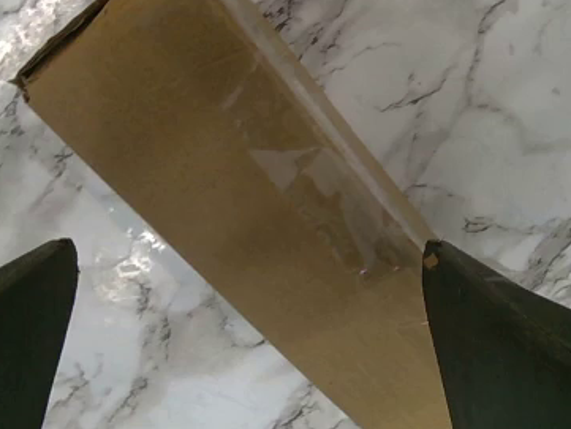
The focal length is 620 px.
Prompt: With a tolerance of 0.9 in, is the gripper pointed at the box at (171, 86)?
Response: no

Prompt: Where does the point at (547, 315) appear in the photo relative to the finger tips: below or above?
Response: below

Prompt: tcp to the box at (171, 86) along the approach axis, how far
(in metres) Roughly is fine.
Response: 0.02 m

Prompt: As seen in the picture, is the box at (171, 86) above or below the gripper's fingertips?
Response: above

